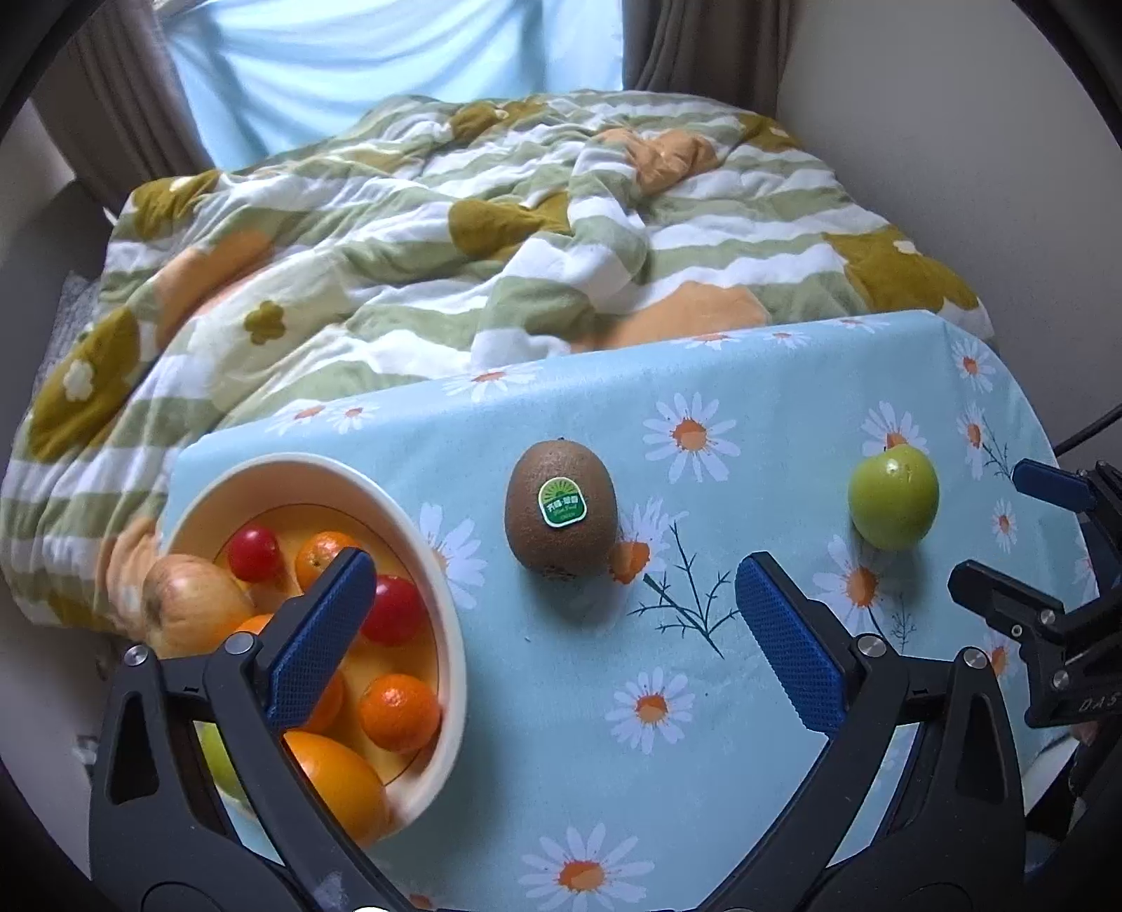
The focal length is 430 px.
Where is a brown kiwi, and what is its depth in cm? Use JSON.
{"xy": [566, 549], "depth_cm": 17.2}
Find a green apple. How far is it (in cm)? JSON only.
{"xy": [894, 489], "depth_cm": 16.0}
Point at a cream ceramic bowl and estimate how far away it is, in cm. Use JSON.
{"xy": [286, 479], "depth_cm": 19.5}
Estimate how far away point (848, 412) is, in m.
0.229
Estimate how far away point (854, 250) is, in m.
0.481
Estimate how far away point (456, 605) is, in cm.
19.1
